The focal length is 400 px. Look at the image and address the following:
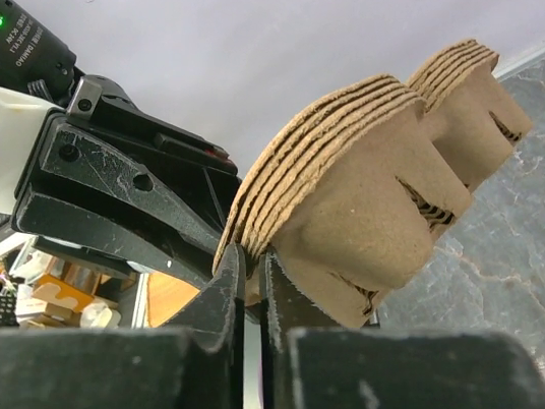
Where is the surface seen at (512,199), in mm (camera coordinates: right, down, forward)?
(290, -6, 486)

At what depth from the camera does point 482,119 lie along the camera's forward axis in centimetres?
19.2

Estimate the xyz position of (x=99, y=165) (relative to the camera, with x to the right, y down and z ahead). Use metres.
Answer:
(-0.075, -0.017, 0.169)

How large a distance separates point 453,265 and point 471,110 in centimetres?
35.7

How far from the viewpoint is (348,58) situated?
2.018 ft

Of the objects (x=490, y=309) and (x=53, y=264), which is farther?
(x=53, y=264)

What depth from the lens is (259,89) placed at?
0.66m

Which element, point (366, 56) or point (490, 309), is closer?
point (490, 309)

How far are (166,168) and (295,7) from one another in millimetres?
442

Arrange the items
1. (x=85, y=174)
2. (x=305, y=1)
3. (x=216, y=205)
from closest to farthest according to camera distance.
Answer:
1. (x=85, y=174)
2. (x=216, y=205)
3. (x=305, y=1)

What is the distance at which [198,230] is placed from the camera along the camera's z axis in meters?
0.18

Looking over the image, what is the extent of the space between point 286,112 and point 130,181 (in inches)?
21.94

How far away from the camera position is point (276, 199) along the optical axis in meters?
0.13

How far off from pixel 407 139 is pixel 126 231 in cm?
12.6

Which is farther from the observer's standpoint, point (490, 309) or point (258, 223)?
point (490, 309)

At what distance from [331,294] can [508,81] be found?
0.55 metres

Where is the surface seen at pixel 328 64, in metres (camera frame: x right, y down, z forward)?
(0.088, -0.220, 0.623)

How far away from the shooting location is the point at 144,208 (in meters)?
0.18

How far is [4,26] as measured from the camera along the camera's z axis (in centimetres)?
20.3

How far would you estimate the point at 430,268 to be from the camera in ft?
1.69

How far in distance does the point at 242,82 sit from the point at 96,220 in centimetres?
51.7

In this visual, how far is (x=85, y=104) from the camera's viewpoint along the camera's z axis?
17.6 cm

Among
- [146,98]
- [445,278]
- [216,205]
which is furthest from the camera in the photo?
[146,98]
